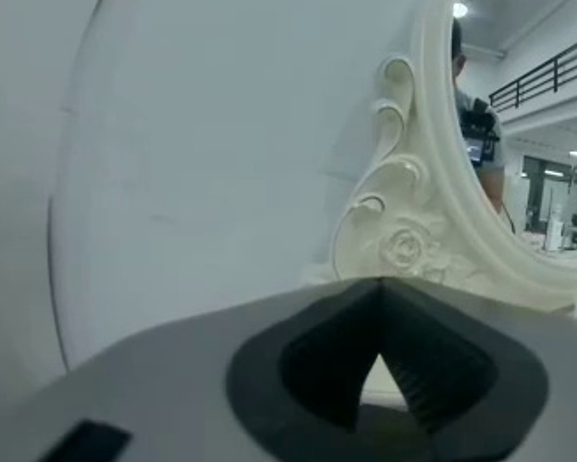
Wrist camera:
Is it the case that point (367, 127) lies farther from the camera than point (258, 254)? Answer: no
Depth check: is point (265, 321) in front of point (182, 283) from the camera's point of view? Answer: yes
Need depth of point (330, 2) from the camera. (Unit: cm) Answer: approx. 29 centimeters
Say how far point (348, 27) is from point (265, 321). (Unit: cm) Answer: approx. 38 centimeters
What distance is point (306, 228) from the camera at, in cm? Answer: approx. 39 centimeters
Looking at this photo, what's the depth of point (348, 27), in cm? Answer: approx. 29 centimeters
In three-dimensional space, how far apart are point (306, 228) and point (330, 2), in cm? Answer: approx. 34 centimeters
